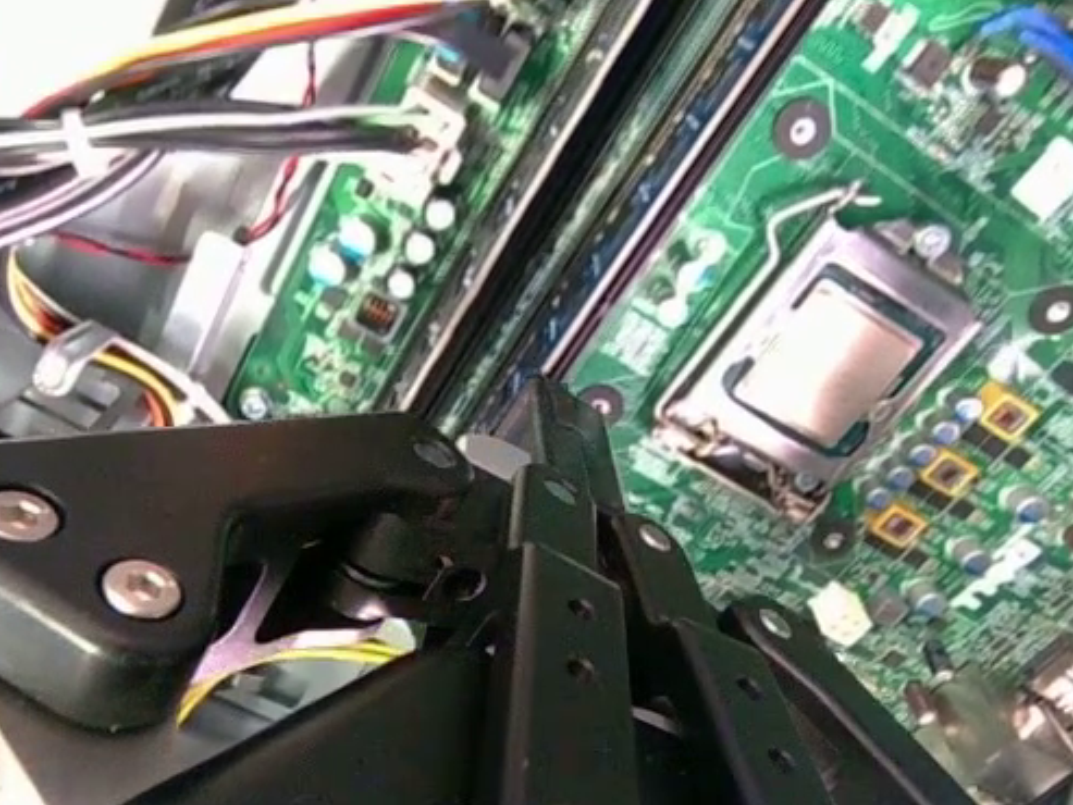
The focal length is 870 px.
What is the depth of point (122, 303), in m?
0.220
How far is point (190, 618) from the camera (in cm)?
7.5
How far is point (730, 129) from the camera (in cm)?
17.7
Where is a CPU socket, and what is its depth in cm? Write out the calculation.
Position in the image: (786, 397)
Opposite edges: (716, 471), (919, 261)
Apparent size = √((919 − 716)² + (471 − 261)²) = 292 px
Real size ≈ 6.6 cm
Distance = focal length × real size / apparent size = 870 × 6.6 / 292 = 19.7 cm
